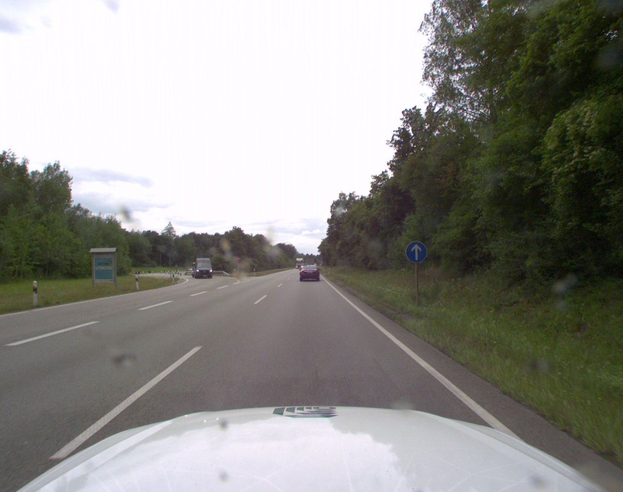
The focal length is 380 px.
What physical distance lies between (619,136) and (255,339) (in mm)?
8356

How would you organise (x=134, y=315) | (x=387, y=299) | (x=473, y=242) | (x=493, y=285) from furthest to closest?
(x=473, y=242) > (x=387, y=299) > (x=493, y=285) > (x=134, y=315)

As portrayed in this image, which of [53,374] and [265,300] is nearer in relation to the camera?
[53,374]

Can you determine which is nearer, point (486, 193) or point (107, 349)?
point (107, 349)

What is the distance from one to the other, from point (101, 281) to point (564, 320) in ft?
99.2

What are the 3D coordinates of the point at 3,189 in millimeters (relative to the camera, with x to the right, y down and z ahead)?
(-37582, -6815, 45863)

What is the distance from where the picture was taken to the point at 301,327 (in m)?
8.84

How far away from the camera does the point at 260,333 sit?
26.8 feet

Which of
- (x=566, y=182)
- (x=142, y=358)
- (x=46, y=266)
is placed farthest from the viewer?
(x=46, y=266)

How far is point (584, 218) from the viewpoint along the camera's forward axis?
379 inches

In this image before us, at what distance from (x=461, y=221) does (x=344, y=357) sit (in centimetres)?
1214

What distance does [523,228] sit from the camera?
12745 millimetres

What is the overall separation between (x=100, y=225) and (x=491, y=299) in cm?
7073

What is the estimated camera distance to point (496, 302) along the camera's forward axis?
1182 centimetres

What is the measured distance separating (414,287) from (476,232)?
4.55 m

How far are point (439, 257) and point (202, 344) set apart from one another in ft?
57.3

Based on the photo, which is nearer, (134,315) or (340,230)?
(134,315)

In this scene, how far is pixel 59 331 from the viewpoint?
8.73m

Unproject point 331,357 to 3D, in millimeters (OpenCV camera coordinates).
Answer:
(302, 1746, 6032)

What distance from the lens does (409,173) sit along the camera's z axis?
21.7m

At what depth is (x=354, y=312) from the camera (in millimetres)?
11511

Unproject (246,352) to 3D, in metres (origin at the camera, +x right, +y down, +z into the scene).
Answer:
(-1.12, 1.78, 6.40)

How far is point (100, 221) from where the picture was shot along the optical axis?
2668 inches
